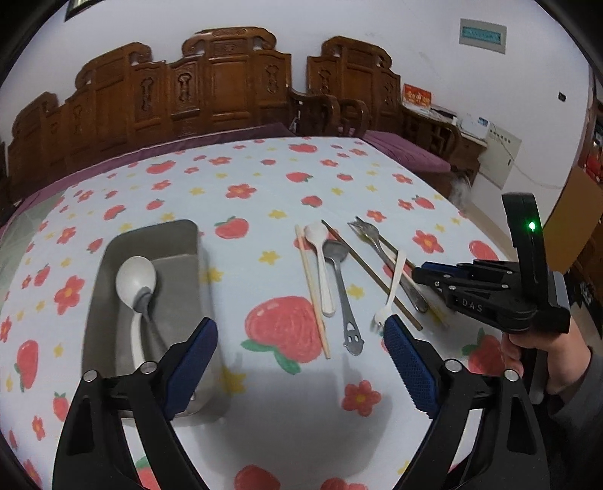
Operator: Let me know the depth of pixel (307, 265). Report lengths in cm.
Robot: Around 27.9 centimetres
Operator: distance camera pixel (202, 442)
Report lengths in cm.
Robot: Around 13.1 centimetres
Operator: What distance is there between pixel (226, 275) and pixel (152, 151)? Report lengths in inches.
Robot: Around 40.5 inches
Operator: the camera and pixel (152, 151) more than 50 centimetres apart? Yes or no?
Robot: Yes
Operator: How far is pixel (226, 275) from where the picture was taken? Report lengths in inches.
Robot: Around 10.3 inches
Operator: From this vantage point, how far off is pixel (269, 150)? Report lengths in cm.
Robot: Around 55.8 centimetres
